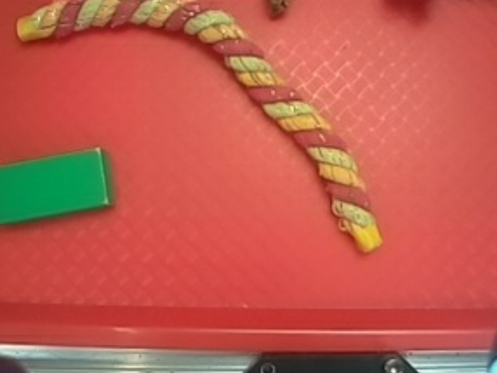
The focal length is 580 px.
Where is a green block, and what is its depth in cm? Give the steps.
Pixel: (49, 186)
Endpoints: (43, 158), (54, 216)
Apparent span = sqrt((54 - 43)^2 + (216 - 158)^2) = 59 px
Real span: about 2.8 cm
Distance = focal length * real span / apparent span = 580 * 2.8 / 59 = 27.5 cm
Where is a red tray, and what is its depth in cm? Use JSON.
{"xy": [271, 292], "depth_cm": 27.9}
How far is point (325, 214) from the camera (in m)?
0.283
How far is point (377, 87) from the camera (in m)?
0.290
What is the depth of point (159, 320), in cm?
27.1
